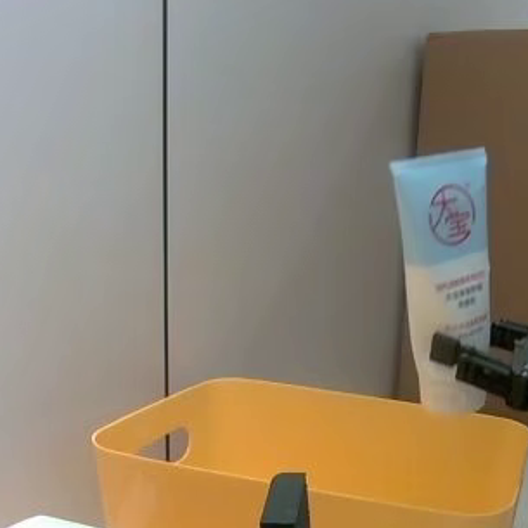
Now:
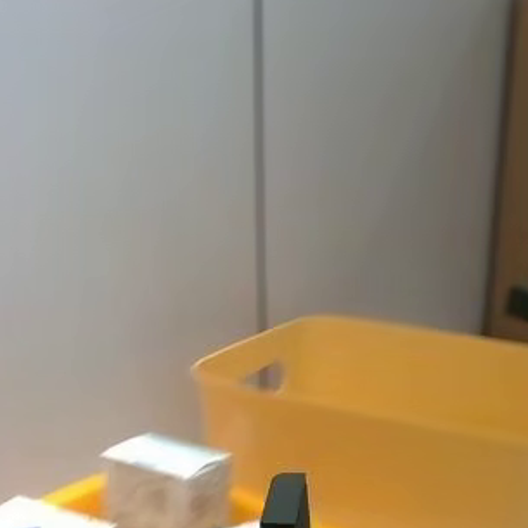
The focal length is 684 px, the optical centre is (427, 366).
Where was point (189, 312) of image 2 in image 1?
[87, 380]
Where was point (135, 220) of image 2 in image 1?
[30, 288]
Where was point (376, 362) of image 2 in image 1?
[285, 426]
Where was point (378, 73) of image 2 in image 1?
[285, 139]
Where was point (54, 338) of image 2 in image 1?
out of view
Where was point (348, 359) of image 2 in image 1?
[256, 423]
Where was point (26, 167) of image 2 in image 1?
out of view
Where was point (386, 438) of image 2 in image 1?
hidden
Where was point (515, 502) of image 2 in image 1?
out of view
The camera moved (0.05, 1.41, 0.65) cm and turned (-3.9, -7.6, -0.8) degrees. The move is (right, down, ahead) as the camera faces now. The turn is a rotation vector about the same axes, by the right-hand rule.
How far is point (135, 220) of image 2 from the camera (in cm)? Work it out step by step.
Same point in image 1: (30, 288)
Lens distortion: small
Without the rotation = (30, 288) rotated by (3.9, 7.6, 0.8) degrees = (141, 242)
Parallax in y = 242 - 220 = 22 px
Pixels from centre = 242 - 366 = -124 px
Depth = (focal length * move down - pixels from centre * move ahead) / parallax = (684 * 1.41 - (-124) * 0.65) / 22 = (964.44 - (-80.6)) / 22 = 1045.04 / 22 = 47.5 cm
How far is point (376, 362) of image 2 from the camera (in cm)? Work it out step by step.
Same point in image 1: (285, 426)
Lens distortion: small
Without the rotation = (285, 426) rotated by (3.9, 7.6, 0.8) degrees = (378, 377)
Parallax in y = 377 - 362 = 15 px
Pixels from centre = 377 - 366 = 11 px
Depth = (focal length * move down - pixels from centre * move ahead) / parallax = (684 * 1.41 - 11 * 0.65) / 15 = (964.44 - 7.15) / 15 = 957.29 / 15 = 63.8 cm
